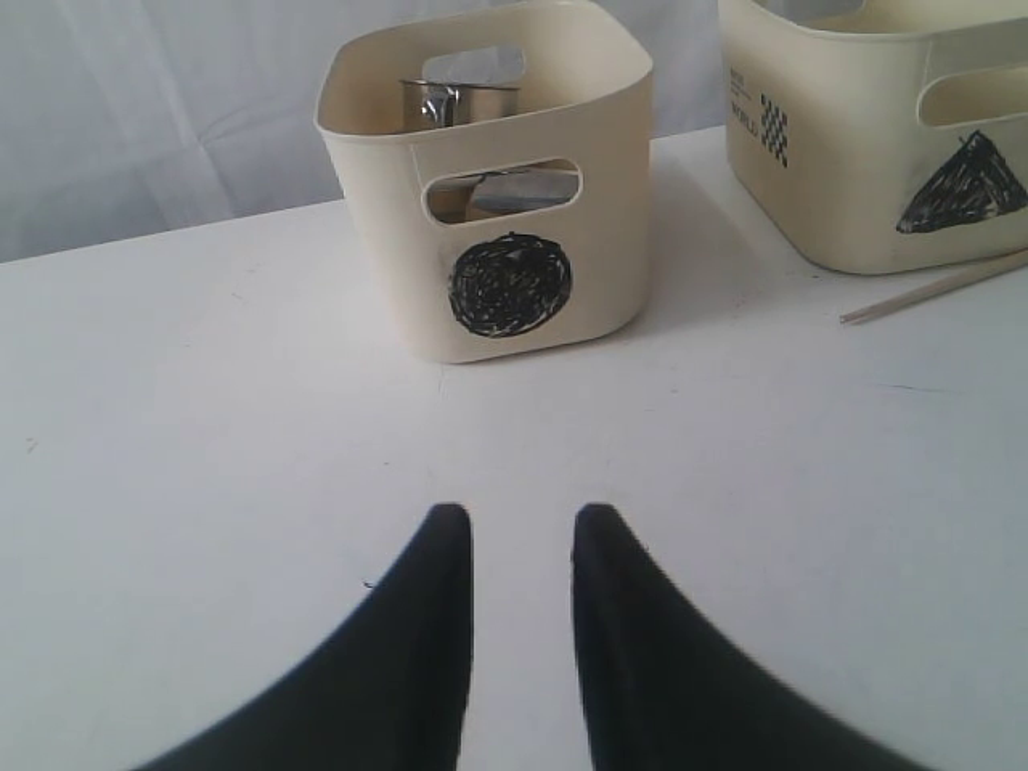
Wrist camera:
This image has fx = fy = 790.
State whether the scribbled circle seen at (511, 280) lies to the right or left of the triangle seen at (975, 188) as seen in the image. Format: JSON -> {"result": "left"}
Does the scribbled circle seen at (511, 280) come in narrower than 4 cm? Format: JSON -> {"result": false}
